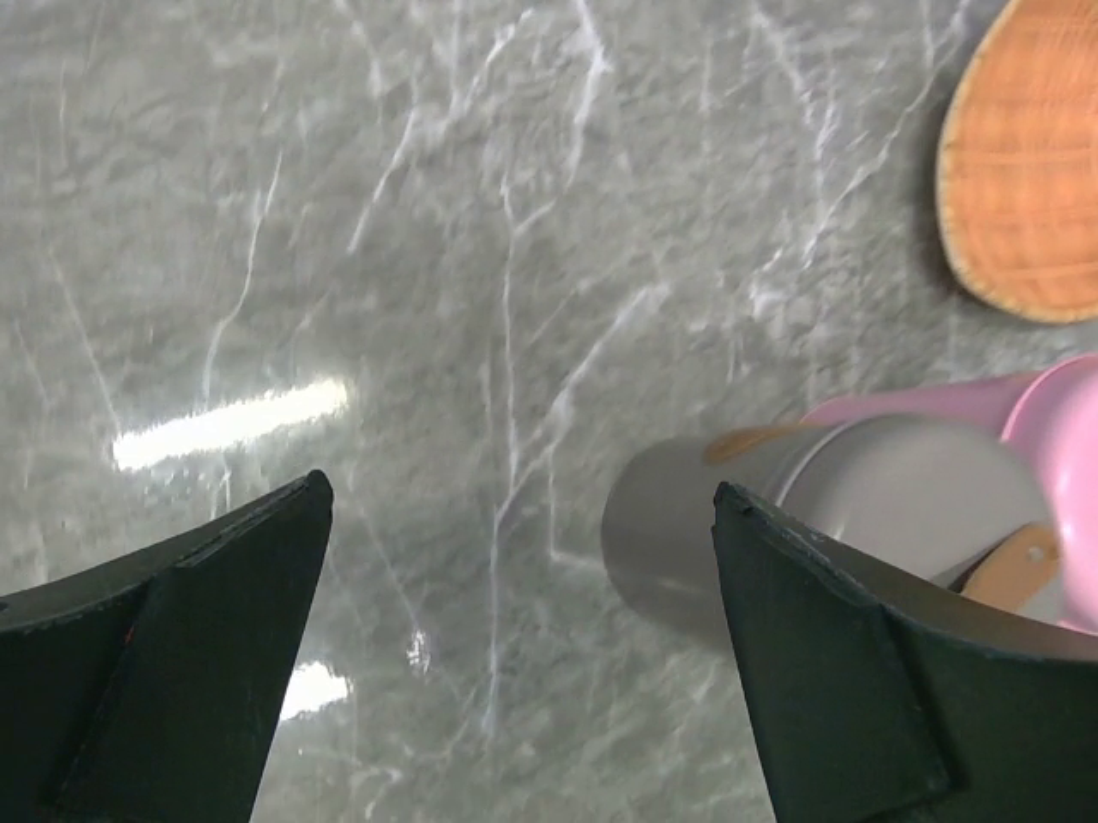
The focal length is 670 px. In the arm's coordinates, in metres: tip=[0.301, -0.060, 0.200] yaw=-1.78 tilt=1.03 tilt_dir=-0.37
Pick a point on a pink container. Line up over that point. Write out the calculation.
Pink container: pixel (1042, 412)
Going straight down, the gripper lands at: (433, 496)
Offset right in the image ≈ 0.203 m
Offset up in the image ≈ 0.034 m
Image right, in the arm's axes = (cos(yaw), sin(yaw)) = (cos(-1.78), sin(-1.78)) = (-0.208, -0.978)
Image up, in the arm's axes = (-sin(yaw), cos(yaw)) = (0.978, -0.208)
Move = offset right · image right + offset up · image up = 0.203 · (-0.208, -0.978) + 0.034 · (0.978, -0.208) = (-0.009, -0.206) m
Goal = tip + move = (0.301, -0.060) + (-0.009, -0.206) = (0.292, -0.266) m
Length of the move = √((-0.009)² + (-0.206)²) = 0.206 m
Lined up already (within 0.02 m)? 0.206 ≥ 0.02, so no
